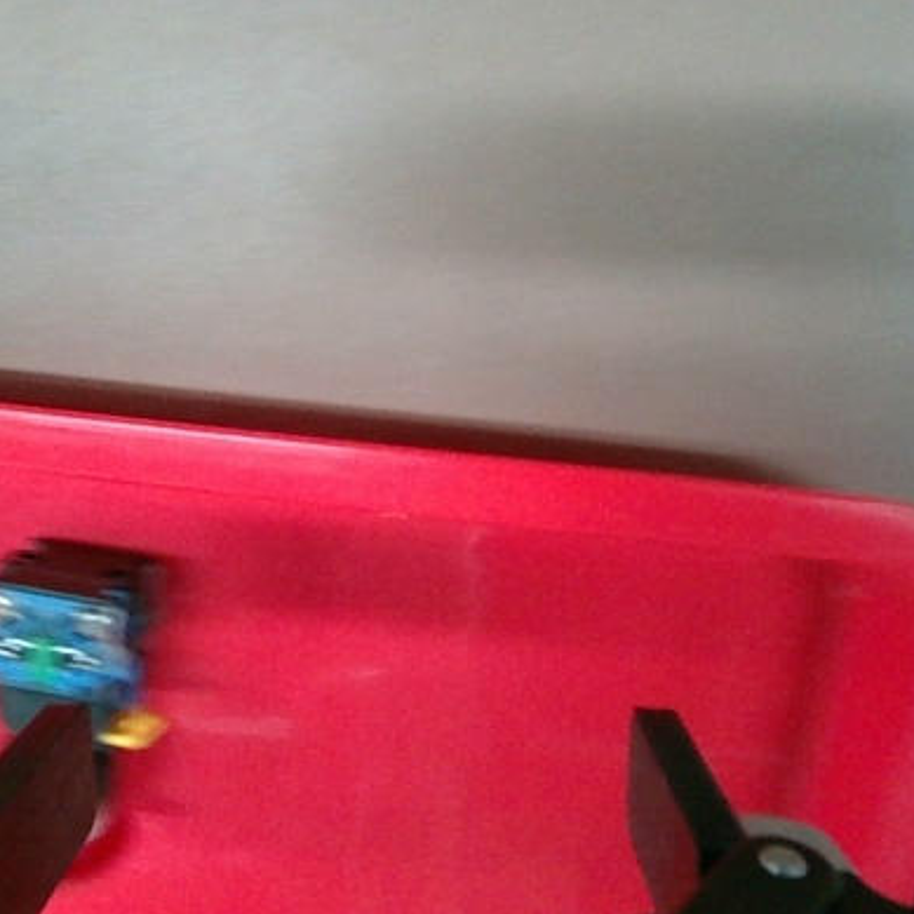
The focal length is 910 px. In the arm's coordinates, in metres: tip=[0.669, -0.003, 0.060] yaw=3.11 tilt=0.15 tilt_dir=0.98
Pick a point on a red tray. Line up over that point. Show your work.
Red tray: at (367, 466)
Spot straight below the gripper: (397, 615)
Error right in the image: about -0.002 m
Error up in the image: about 0.046 m
Image right, in the arm's axes = (cos(yaw), sin(yaw)) = (cos(3.11), sin(3.11)) = (-1.000, 0.032)
Image up, in the arm's axes = (-sin(yaw), cos(yaw)) = (-0.032, -1.000)
Move = error right * image right + error up * image up = -0.002 * (-1.000, 0.032) + 0.046 * (-0.032, -1.000) = (0.001, -0.046) m
New position = tip + move = (0.669, -0.003) + (0.001, -0.046) = (0.670, -0.049) m
Distance to move = sqrt(0.001^2 + (-0.046)^2) = 0.046 m
Lined up before the move (within 0.02 m)? 0.046 >= 0.02, so no
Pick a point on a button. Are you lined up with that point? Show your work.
Button: at (64, 633)
Spot straight below the gripper: (397, 615)
Error right in the image: about -0.071 m
Error up in the image: about 0.008 m
Image right, in the arm's axes = (cos(yaw), sin(yaw)) = (cos(3.11), sin(3.11)) = (-1.000, 0.032)
Image up, in the arm's axes = (-sin(yaw), cos(yaw)) = (-0.032, -1.000)
Move = error right * image right + error up * image up = -0.071 * (-1.000, 0.032) + 0.008 * (-0.032, -1.000) = (0.071, -0.010) m
New position = tip + move = (0.669, -0.003) + (0.071, -0.010) = (0.740, -0.013) m
Distance to move = sqrt(0.071^2 + (-0.010)^2) = 0.072 m
Lined up (within 0.02 m)? 0.072 >= 0.02, so no
